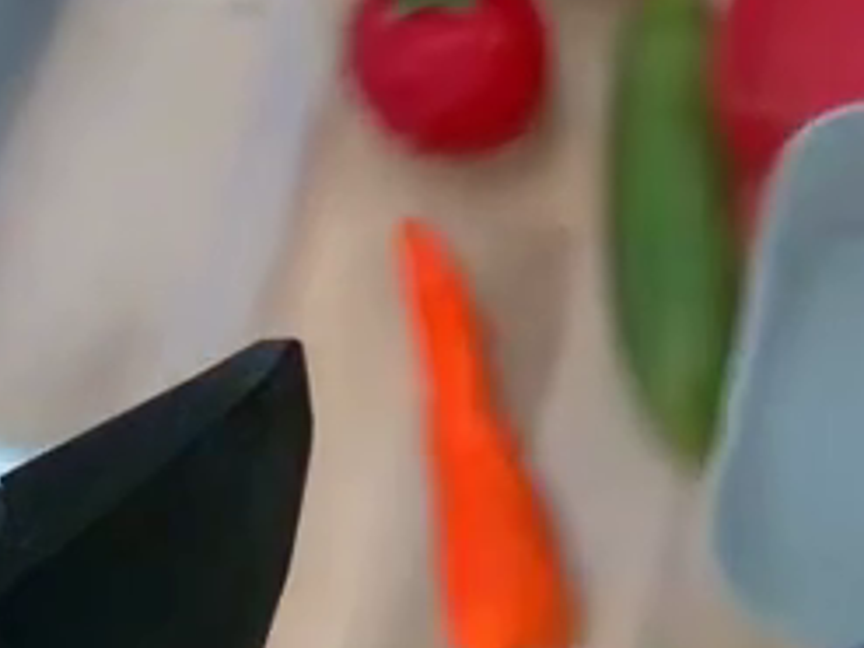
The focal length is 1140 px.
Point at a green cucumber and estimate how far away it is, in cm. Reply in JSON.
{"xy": [673, 243], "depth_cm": 33.6}
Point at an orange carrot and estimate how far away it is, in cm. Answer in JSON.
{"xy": [508, 597], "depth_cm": 30.7}
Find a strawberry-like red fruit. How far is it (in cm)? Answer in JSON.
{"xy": [445, 26], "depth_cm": 34.4}
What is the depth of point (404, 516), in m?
0.354
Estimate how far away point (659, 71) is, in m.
0.360
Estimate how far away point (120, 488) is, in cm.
7.4
